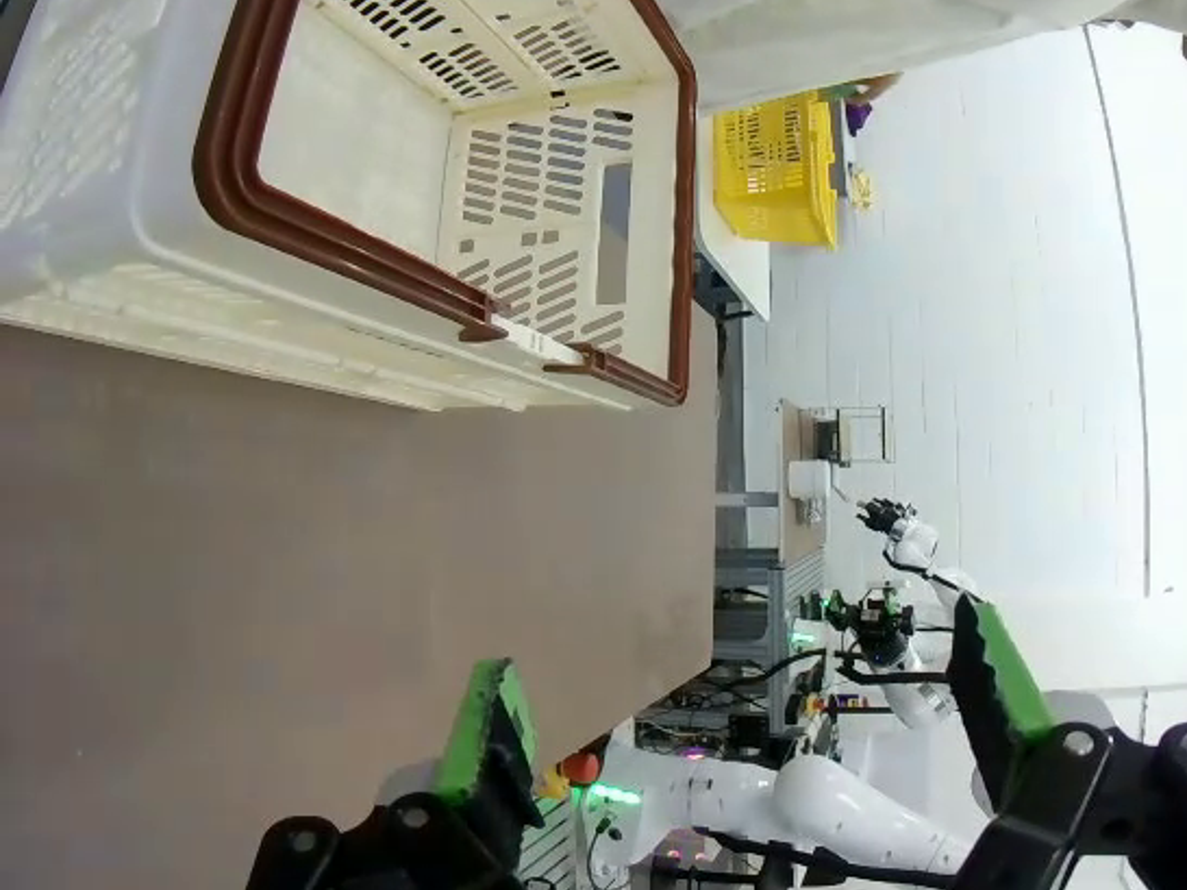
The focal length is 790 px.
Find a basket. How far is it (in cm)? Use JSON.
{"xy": [775, 149], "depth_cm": 137.8}
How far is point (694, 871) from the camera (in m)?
3.531
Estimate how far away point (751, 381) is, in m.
4.803
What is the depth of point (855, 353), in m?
4.576
